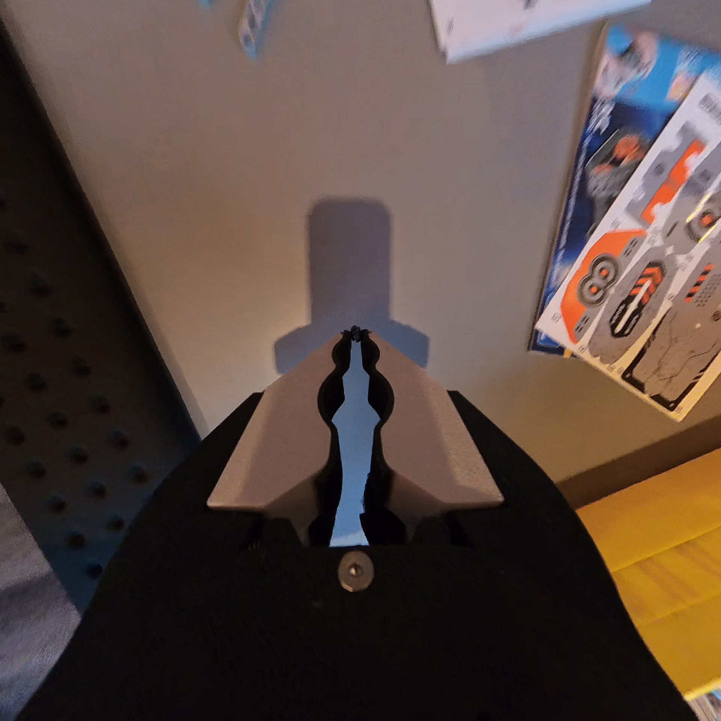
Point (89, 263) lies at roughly 16 centimetres from the camera.
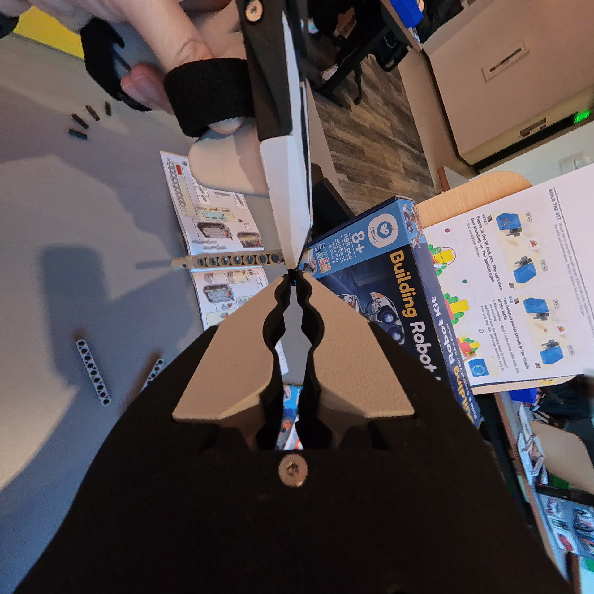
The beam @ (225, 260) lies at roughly 16 centimetres from the camera.
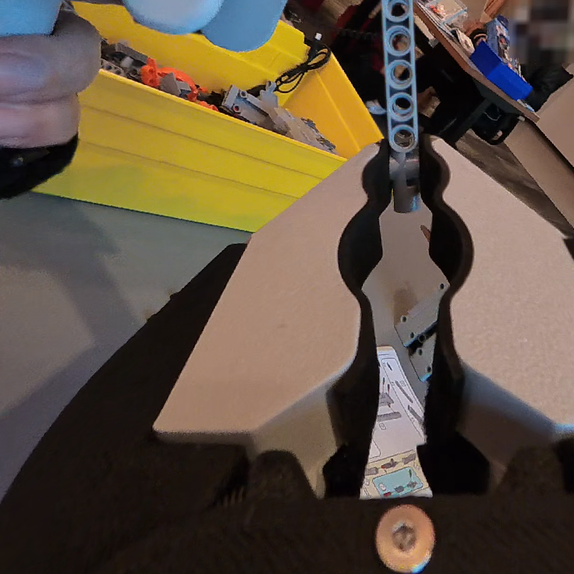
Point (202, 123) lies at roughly 31 centimetres from the camera.
